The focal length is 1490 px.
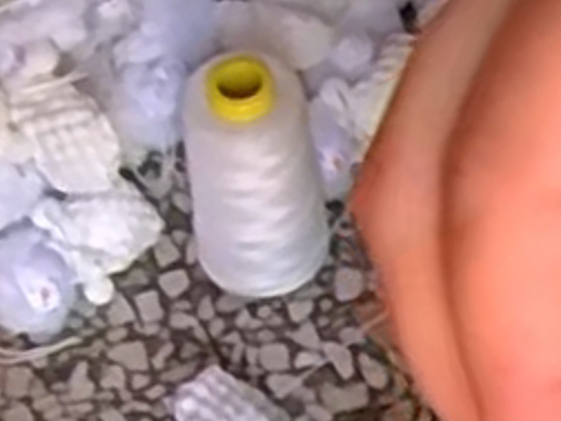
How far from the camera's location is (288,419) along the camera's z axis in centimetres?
59.7

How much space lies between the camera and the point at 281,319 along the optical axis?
628 mm

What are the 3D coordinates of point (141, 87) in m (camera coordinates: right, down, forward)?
(-0.061, -0.054, 0.656)

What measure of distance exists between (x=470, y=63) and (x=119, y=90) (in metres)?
0.511

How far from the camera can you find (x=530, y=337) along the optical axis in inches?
5.80

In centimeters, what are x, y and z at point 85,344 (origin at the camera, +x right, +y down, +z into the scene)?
(-8.1, 5.5, 62.6)

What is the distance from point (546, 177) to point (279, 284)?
18.89 inches

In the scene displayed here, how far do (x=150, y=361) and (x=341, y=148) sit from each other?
0.122 metres

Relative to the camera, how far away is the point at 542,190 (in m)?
0.144

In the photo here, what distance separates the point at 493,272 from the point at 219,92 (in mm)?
414

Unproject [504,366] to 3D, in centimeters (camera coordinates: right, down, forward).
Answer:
(2.2, 1.5, 14.9)

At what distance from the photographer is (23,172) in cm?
59.3

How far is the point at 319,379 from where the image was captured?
0.610 meters

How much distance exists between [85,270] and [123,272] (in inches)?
0.80

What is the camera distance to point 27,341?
24.52 inches

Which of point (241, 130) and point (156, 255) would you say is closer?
point (241, 130)

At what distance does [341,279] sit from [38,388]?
133 mm

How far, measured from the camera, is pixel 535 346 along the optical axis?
0.147 meters

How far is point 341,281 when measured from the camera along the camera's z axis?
0.633 m
